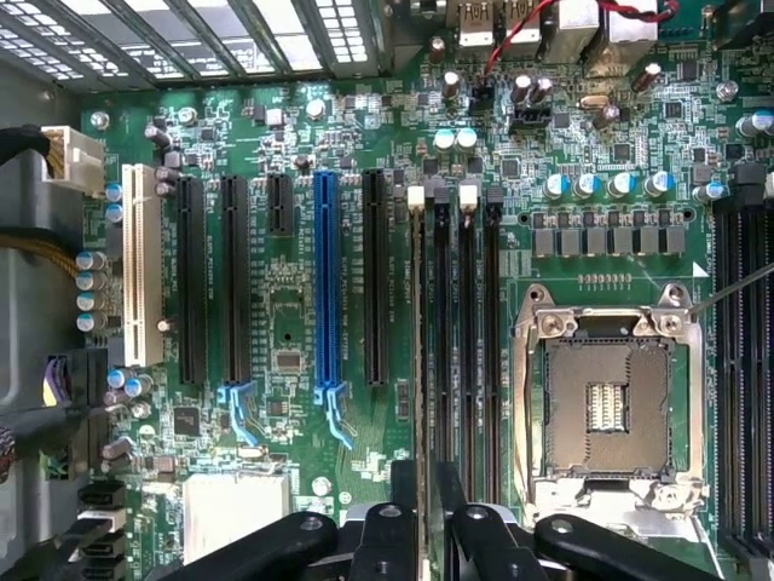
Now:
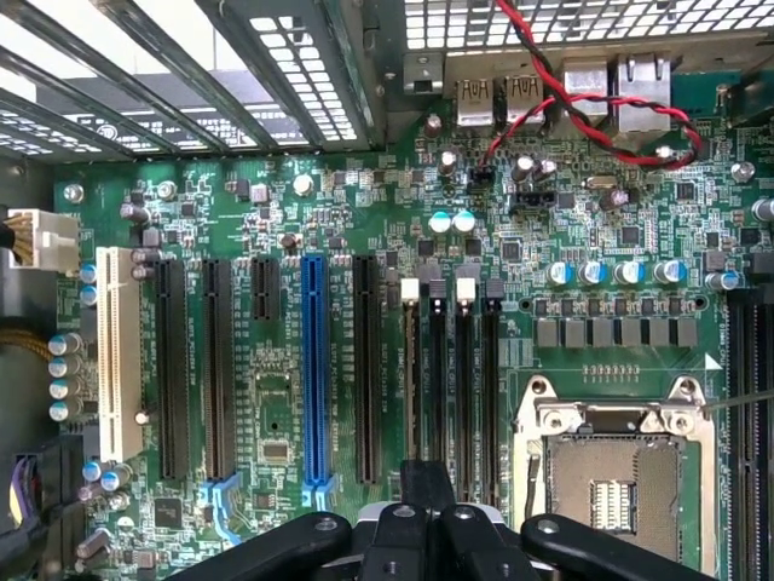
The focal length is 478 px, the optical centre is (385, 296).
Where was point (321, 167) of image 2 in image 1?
[332, 93]
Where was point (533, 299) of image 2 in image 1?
[531, 213]
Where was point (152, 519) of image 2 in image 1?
[172, 428]
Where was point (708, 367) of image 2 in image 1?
[695, 274]
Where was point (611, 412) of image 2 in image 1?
[605, 317]
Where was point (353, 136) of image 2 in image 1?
[364, 56]
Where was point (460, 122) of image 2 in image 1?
[462, 43]
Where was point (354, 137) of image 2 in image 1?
[365, 58]
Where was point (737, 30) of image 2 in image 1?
out of view
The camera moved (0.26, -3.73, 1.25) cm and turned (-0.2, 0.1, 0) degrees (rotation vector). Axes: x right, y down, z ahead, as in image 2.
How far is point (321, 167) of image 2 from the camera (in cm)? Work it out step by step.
Same point in image 1: (332, 93)
Lens distortion: small
Without the rotation = (332, 93) rotated by (0.2, -0.1, 0) degrees = (331, 91)
Shift in y = 91 - 167 = -76 px
Pixels from centre = 91 - 296 = -205 px
Depth = (focal length * move down - pixels from centre * move ahead) / shift = (478 * (-3.73) - (-205) * 1.25) / (-76) = (-1782.94 - (-256.25)) / (-76) = -1526.69 / (-76) = 20.1 cm
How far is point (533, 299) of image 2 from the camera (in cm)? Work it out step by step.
Same point in image 1: (531, 213)
Lens distortion: small
Without the rotation = (531, 213) rotated by (0.2, -0.1, 0) degrees = (530, 211)
Shift in y = 211 - 299 = -88 px
Pixels from centre = 211 - 296 = -85 px
Depth = (focal length * move down - pixels from centre * move ahead) / shift = (478 * (-3.73) - (-85) * 1.25) / (-88) = (-1782.94 - (-106.25)) / (-88) = -1676.69 / (-88) = 19.1 cm
